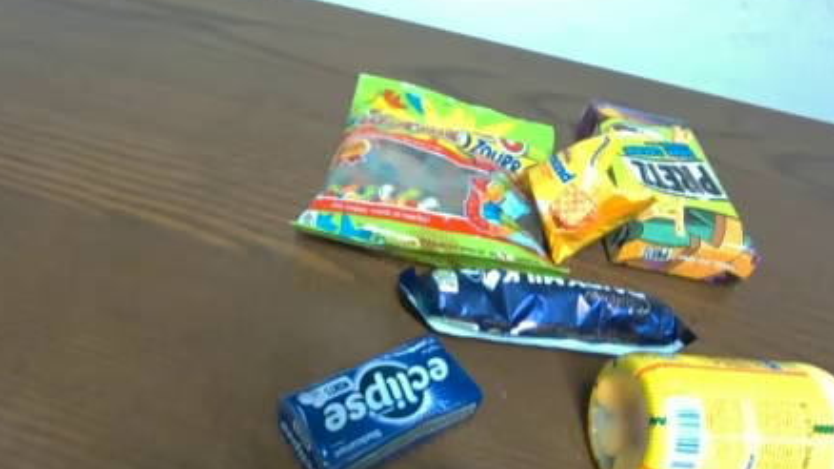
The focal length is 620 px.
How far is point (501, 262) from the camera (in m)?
0.324
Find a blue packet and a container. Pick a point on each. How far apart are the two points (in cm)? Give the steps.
Blue packet: pixel (537, 309), depth ≈ 30.0 cm
Container: pixel (741, 429), depth ≈ 22.8 cm
Gap across the image ≈ 7.0 cm
Depth gap = 30.0 - 22.8 = 7.2 cm
Straight-line distance = √(gap across the image² + depth gap²) = √(7.0² + 7.2²) = 10.0 cm
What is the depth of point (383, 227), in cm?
32.7
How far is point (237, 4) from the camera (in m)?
0.542
